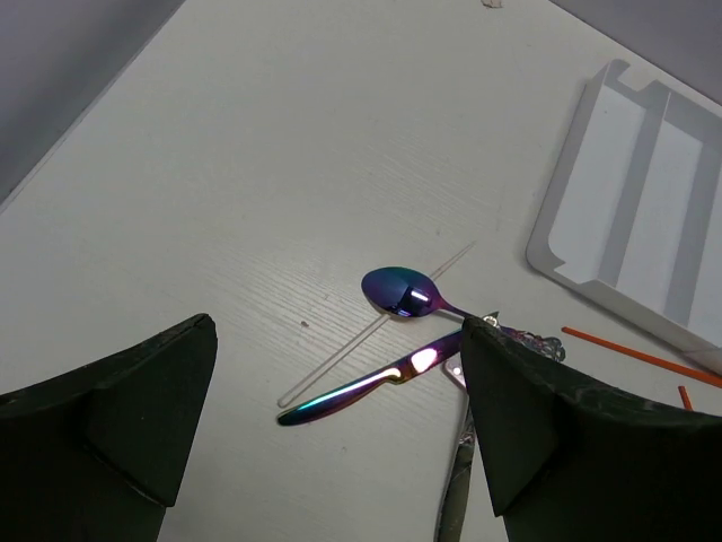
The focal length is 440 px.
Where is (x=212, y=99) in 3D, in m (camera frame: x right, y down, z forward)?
(-0.129, -0.162, 0.407)

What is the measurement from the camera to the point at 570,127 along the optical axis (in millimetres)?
487

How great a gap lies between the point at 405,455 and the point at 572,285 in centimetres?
22.7

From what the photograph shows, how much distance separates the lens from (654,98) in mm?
501

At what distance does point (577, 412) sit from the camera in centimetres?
7.1

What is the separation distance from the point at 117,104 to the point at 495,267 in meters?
0.374

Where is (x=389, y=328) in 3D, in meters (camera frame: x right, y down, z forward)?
(0.032, 0.046, 0.385)

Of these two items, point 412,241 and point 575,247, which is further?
point 575,247

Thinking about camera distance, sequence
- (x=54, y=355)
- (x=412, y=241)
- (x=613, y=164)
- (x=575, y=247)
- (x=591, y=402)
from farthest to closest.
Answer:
(x=613, y=164) > (x=575, y=247) > (x=412, y=241) > (x=54, y=355) > (x=591, y=402)

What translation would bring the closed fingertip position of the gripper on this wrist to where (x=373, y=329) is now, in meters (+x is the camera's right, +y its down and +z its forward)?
(0.024, 0.030, 0.233)

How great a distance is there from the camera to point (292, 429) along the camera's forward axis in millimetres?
348

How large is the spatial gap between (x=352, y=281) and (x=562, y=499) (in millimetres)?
317

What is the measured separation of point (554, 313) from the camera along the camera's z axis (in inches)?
16.68

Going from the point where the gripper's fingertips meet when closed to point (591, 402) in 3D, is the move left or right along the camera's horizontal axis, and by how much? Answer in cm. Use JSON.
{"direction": "right", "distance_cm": 4.6}

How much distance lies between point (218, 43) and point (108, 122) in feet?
0.425

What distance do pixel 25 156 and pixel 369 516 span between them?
0.403 meters

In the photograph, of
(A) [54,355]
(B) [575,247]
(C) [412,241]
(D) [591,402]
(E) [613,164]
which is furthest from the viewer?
(E) [613,164]

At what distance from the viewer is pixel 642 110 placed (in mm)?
513

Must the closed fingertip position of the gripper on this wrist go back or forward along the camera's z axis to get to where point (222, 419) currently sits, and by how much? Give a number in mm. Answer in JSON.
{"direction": "forward", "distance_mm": 190}

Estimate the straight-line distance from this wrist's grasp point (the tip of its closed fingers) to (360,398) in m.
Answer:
0.231

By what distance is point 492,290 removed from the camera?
416mm

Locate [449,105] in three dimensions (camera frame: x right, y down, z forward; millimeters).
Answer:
(101, -177, 460)

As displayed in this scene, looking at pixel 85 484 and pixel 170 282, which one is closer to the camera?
pixel 85 484

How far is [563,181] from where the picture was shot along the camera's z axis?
441 millimetres

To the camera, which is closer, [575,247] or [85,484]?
[85,484]

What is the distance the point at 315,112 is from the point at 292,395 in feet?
0.863

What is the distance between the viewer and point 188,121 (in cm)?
39.6
